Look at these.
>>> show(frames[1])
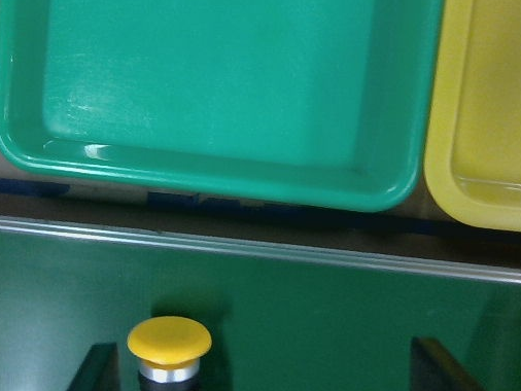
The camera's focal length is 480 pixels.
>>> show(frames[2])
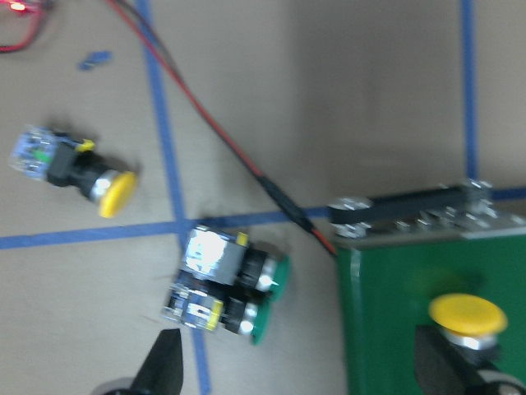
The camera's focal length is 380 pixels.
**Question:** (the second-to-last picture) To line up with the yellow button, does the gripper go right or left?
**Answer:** left

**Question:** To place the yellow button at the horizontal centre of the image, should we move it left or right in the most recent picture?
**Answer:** left

